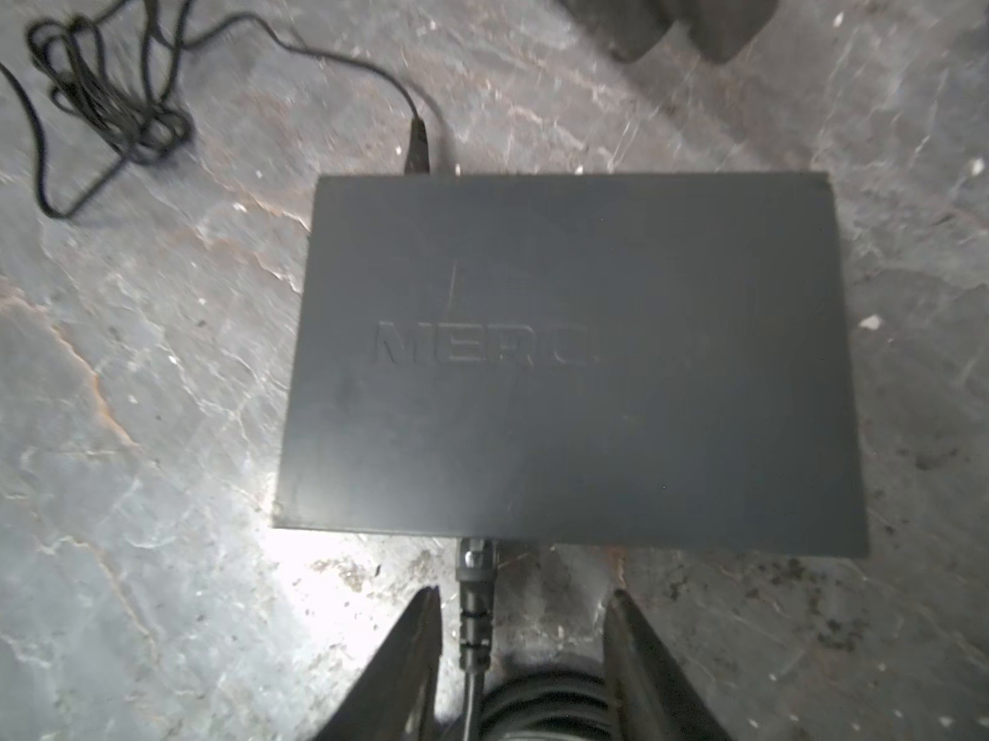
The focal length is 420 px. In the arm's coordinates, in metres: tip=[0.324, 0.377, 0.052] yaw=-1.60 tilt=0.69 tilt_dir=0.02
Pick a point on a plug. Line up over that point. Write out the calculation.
Plug: at (475, 557)
Spot straight below the gripper: (523, 568)
Gap right in the image ≈ -0.012 m
Gap up in the image ≈ 0.007 m
Image right, in the arm's axes = (cos(yaw), sin(yaw)) = (cos(-1.60), sin(-1.60)) = (-0.029, -1.000)
Image up, in the arm's axes = (-sin(yaw), cos(yaw)) = (1.000, -0.029)
Move = gap right × image right + gap up × image up = -0.012 × (-0.029, -1.000) + 0.007 × (1.000, -0.029) = (0.007, 0.012) m
Target = tip + move = (0.324, 0.377) + (0.007, 0.012) = (0.331, 0.389) m
Length of the move = √(0.007² + 0.012²) = 0.014 m
Lined up before moving (within 0.02 m)? 0.014 < 0.02, so yes
